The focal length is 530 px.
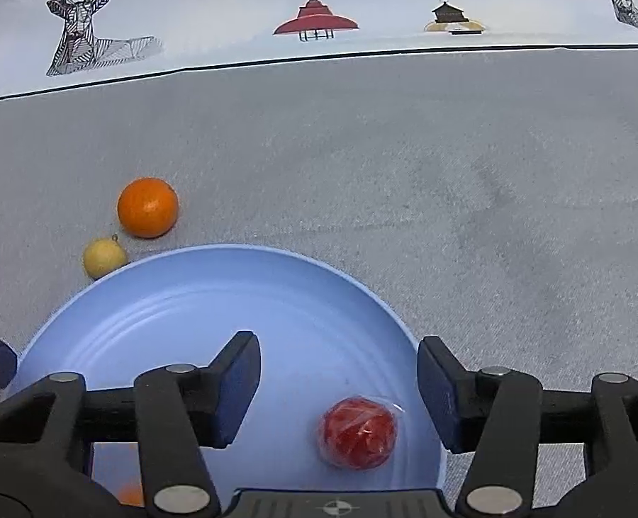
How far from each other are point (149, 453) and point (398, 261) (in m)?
0.234

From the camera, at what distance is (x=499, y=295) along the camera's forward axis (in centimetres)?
27.0

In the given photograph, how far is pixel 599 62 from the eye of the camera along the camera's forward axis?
425mm

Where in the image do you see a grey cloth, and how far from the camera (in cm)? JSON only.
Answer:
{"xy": [556, 186], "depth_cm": 32.0}

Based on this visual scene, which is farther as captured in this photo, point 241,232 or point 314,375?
point 241,232

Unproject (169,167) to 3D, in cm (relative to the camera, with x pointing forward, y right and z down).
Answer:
(35.7, -10.4, -6.3)

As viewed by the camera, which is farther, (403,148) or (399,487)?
(403,148)

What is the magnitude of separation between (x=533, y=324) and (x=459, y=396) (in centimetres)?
18.1

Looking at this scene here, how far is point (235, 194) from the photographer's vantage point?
13.24 inches

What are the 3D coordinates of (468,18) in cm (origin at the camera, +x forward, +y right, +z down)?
(48.2, 15.0, -24.1)

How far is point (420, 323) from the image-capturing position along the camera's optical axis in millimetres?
264

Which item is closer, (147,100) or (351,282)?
(351,282)

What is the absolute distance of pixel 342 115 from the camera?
0.384 m

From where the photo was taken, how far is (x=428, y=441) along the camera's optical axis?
0.203m

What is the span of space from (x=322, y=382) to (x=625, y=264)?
0.612ft

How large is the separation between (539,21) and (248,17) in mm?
301

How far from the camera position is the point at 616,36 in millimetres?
461

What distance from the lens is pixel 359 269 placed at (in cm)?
29.0
